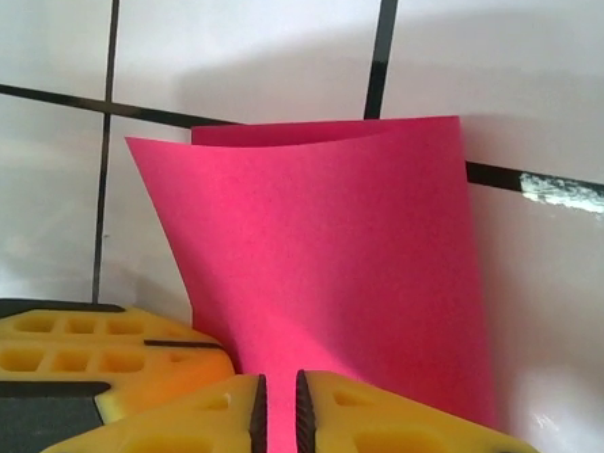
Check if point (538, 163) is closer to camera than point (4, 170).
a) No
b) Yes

b) Yes

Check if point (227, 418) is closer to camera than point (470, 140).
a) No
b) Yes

b) Yes

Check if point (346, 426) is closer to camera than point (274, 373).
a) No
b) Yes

b) Yes

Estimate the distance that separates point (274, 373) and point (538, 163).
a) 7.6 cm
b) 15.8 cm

a) 7.6 cm

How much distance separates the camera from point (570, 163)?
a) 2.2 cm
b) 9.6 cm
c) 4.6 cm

b) 9.6 cm

